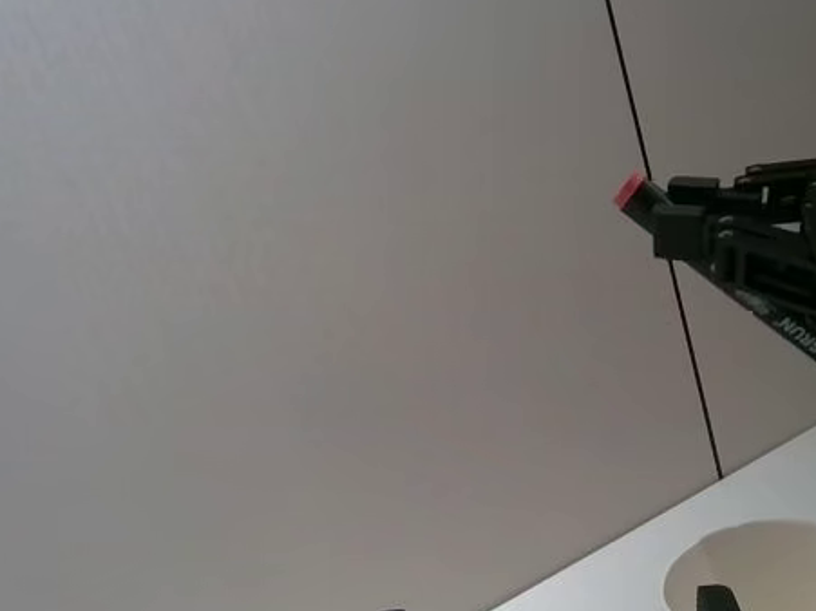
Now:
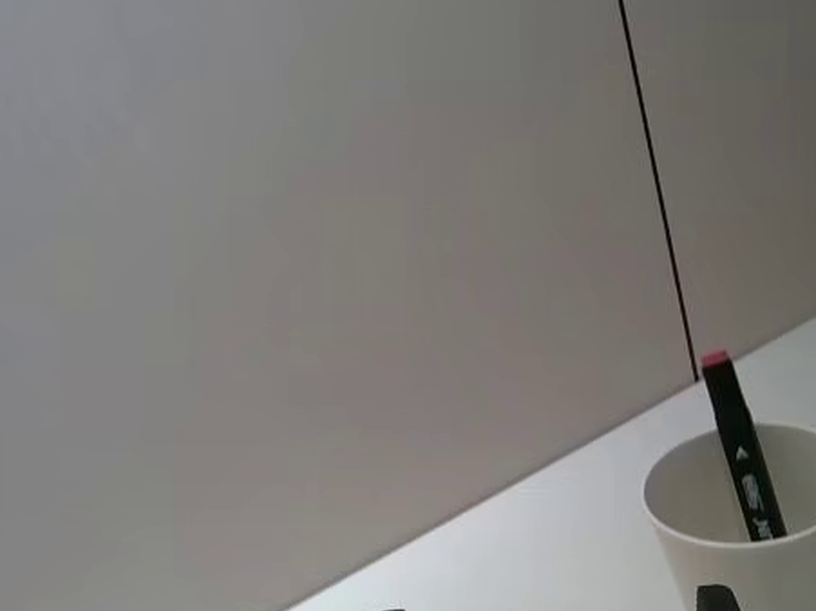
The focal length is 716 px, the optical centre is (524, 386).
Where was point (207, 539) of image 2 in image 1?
out of view
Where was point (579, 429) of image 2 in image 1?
[599, 528]
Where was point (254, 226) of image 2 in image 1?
[292, 334]
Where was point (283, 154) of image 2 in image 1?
[321, 268]
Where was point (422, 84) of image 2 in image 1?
[450, 204]
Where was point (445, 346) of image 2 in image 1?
[469, 446]
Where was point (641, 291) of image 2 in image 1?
[657, 394]
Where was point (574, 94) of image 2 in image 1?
[590, 212]
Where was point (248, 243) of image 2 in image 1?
[286, 349]
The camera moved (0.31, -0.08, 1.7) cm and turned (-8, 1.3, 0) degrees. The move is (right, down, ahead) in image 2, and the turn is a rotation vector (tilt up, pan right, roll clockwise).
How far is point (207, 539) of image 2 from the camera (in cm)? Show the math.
In image 1: out of view, so can't triangulate
Depth ≈ 43.6 cm
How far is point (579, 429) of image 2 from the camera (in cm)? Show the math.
In image 1: (599, 528)
Lens distortion: small
Without the rotation = (599, 528) rotated by (8, -1.3, 0) degrees = (581, 426)
Disparity in y = 426 − 429 = -3 px, too small to triangulate
Depth ≈ 55.4 cm
